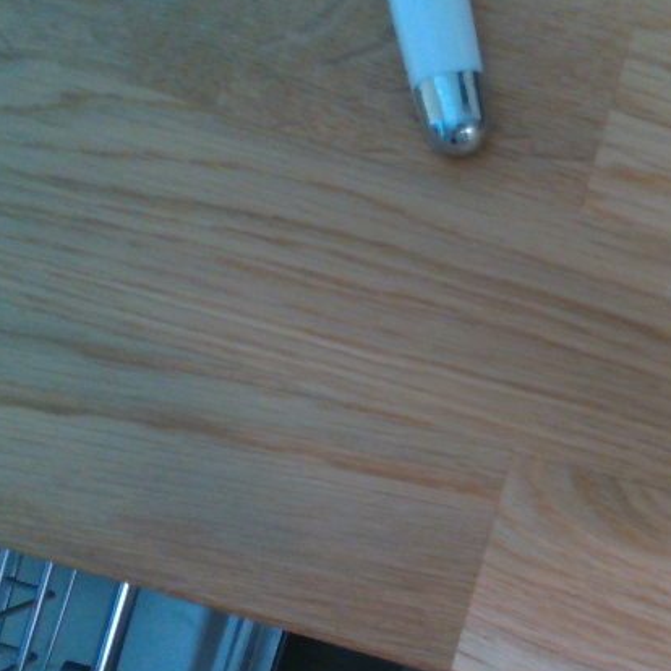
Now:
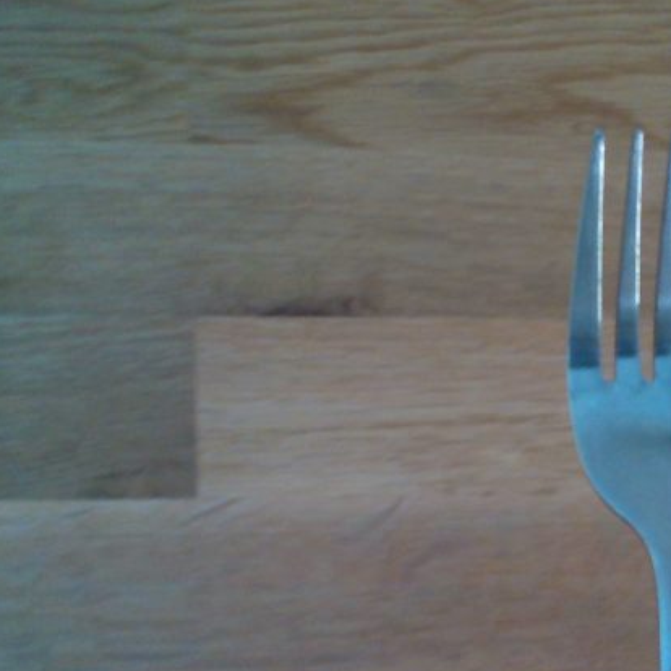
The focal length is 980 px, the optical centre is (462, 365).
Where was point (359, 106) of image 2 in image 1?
out of view
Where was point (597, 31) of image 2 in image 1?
out of view
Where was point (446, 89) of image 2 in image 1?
out of view
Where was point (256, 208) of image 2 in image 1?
out of view
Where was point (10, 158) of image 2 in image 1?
out of view
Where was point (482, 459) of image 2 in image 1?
out of view
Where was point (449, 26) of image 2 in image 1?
out of view
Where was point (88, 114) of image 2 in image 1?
out of view
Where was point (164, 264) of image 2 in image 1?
out of view
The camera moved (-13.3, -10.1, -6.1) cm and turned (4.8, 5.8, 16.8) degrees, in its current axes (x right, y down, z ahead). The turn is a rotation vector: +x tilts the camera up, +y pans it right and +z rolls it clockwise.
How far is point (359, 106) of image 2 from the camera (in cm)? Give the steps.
In image 1: out of view, so can't triangulate
Depth ≈ 28.2 cm
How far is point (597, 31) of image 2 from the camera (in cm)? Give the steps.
In image 1: out of view, so can't triangulate
Depth ≈ 29.1 cm
